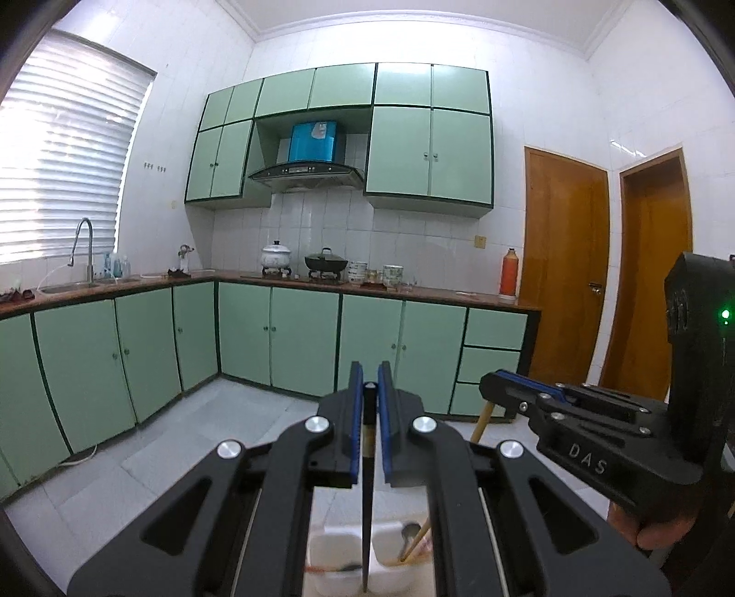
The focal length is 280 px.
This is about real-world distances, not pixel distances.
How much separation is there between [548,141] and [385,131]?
142.5cm

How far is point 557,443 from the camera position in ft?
0.26

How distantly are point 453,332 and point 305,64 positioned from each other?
272.6cm

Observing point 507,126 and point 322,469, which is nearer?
point 322,469

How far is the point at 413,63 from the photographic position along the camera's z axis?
140.4 centimetres

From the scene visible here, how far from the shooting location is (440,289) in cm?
205.7

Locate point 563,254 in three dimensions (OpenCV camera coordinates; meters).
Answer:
(1.541, -0.368, 1.837)

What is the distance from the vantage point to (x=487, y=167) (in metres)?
1.46

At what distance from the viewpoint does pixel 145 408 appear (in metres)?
1.10

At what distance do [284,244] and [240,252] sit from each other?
1.542 feet

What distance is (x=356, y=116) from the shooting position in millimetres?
1688

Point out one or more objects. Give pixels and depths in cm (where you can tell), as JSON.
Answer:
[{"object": "white two-compartment utensil holder", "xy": [330, 551]}, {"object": "spoon", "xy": [409, 532], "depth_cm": 27.4}, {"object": "dark chopstick", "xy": [367, 505]}]

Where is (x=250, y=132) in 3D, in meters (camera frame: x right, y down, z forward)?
(-0.891, -1.252, 1.696)

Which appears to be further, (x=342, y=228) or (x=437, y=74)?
(x=342, y=228)

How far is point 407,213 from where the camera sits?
6.672 ft

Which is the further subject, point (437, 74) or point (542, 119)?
point (542, 119)

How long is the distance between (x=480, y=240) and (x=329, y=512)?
1.95 m

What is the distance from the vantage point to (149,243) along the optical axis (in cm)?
159.0
